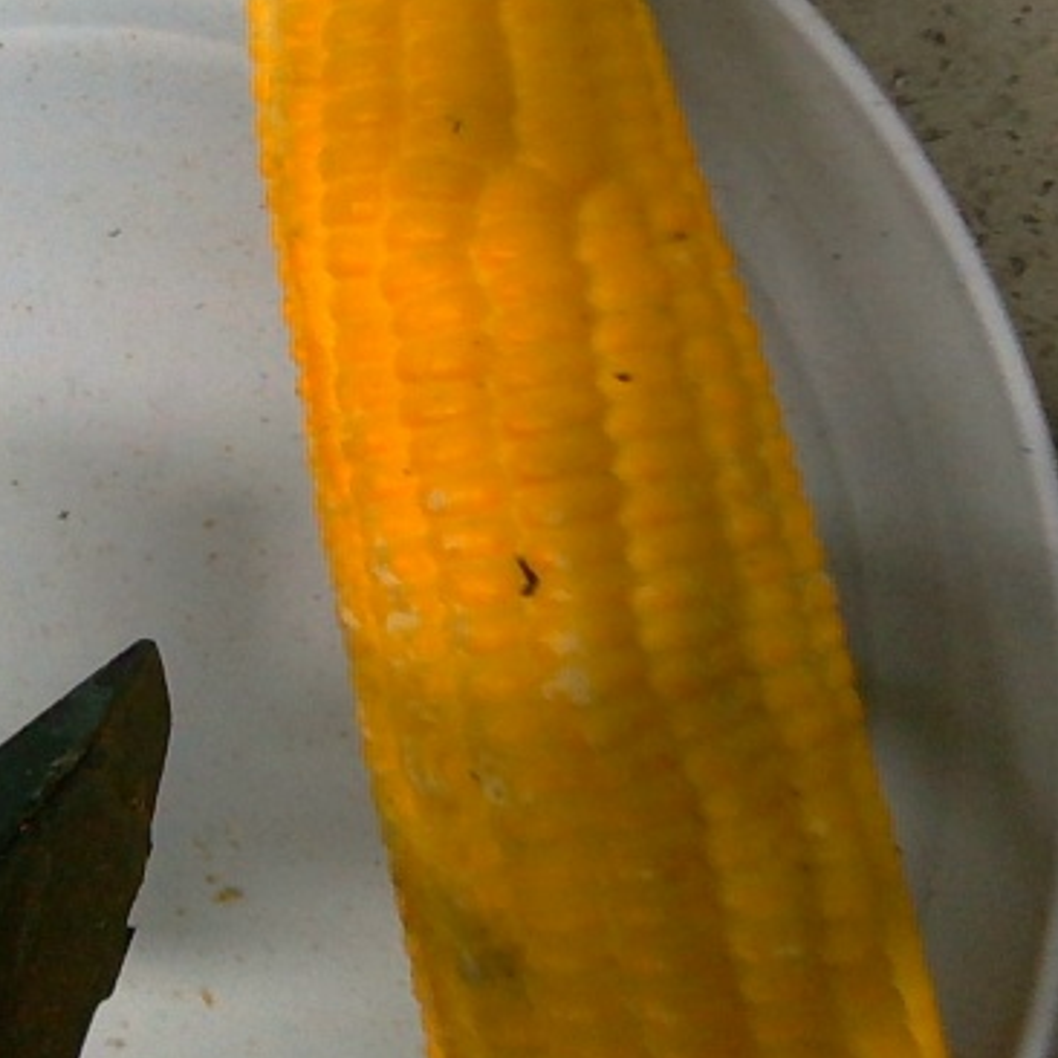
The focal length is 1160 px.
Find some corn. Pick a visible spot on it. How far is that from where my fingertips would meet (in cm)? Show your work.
Where the fingertips would meet: at (617, 671), depth ≈ 10.0 cm
Corn: at (631, 805), depth ≈ 9.2 cm
Forward = object depth - fingertip depth = 9.2 - 10.0 = -0.8 cm
Right of the fingertips ≈ 0.0 cm
Down from the fingertips ≈ 0.9 cm
Distance = √(forward² + right² + down²) = √((-0.8)² + 0.0² + 0.9²) = 1.2 cm
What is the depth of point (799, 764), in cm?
9.5
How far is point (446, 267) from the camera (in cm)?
9.6
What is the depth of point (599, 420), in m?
0.09
